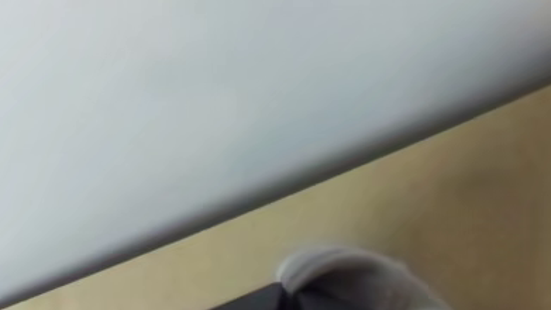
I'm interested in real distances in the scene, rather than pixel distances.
A straight line from the spot at <26, 203> to the spot at <224, 276> would be 149 millimetres long.
The spot at <116, 11> lies at roughly 216 millimetres from the camera.
For the spot at <293, 85> versus the spot at <23, 289>, the deeper object is the spot at <23, 289>.
The z-distance from the camera to the spot at <40, 114> is 250 millimetres.
The spot at <224, 276> is at a depth of 270 millimetres.
